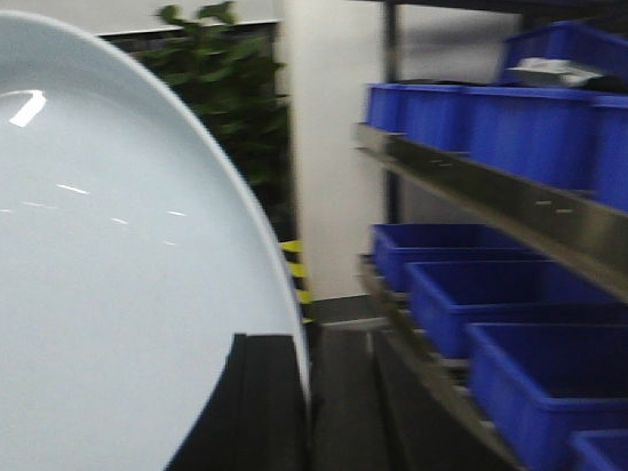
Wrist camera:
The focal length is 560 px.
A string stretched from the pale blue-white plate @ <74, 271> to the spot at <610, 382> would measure 1.50 m.
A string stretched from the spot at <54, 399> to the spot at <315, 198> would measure 2.04 m.
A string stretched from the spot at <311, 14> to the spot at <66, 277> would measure 2.02 m.
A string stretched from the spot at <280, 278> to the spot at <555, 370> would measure 1.40 m.
